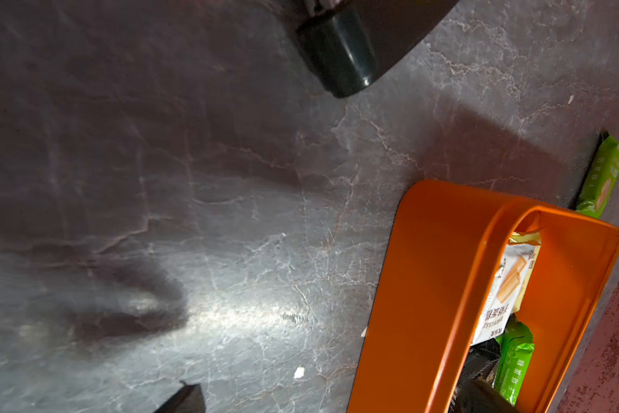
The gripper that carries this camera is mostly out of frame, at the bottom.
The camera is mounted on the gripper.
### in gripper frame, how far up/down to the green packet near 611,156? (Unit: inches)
Up 1.5 inches.

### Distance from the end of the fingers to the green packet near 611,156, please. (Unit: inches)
13.7 inches.

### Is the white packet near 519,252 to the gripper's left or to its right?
Right.

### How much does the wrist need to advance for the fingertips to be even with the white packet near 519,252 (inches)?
3.7 inches.

